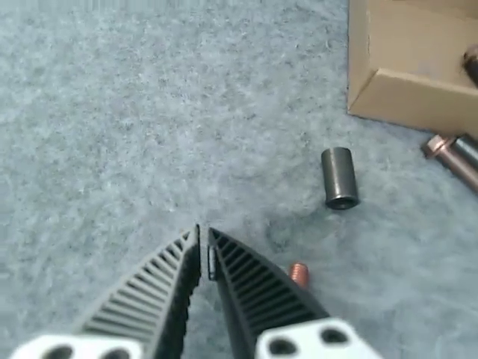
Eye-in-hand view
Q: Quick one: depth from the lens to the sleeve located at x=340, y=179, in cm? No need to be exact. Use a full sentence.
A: Looking through the camera, the sleeve located at x=340, y=179 is about 17 cm away.
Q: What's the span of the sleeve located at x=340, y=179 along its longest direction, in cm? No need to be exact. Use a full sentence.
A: At its longest, the sleeve located at x=340, y=179 measures roughly 3 cm.
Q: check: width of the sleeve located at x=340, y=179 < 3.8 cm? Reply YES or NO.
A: YES
